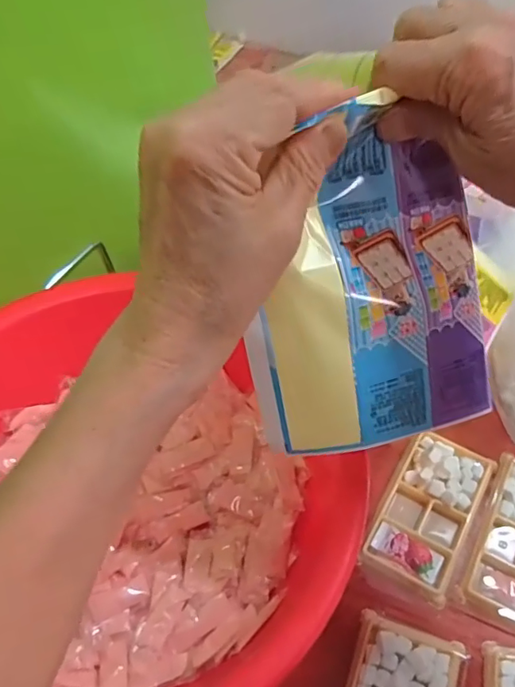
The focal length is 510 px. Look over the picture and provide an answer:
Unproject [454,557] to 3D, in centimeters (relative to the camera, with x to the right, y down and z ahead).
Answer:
(15.9, 17.2, 37.6)

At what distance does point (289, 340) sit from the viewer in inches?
9.49

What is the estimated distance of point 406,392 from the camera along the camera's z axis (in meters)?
0.26

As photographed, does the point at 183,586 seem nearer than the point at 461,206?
No

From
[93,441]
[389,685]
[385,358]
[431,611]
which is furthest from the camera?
[431,611]

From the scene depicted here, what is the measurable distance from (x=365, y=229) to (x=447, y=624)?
30.7 centimetres

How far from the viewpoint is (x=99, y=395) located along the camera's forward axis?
0.662ft

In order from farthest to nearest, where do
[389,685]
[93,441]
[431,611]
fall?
[431,611] → [389,685] → [93,441]

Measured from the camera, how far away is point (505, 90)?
18.2 centimetres

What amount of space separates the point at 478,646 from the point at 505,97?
365mm

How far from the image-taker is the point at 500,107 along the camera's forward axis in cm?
18.4

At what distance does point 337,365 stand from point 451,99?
0.400ft

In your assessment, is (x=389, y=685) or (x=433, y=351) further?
(x=389, y=685)

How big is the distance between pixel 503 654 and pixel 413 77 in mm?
373

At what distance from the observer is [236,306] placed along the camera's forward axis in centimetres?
19.9

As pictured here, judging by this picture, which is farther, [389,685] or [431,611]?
[431,611]

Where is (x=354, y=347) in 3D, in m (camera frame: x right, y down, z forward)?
(0.049, 0.003, 0.247)

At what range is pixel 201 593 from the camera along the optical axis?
372 mm

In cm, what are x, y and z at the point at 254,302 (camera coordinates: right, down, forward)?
(0.1, -1.4, 20.3)

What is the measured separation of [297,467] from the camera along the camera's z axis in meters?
0.41

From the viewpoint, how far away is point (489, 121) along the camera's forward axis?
0.19 m

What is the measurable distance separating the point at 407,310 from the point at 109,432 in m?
0.15

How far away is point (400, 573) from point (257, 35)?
0.81 meters
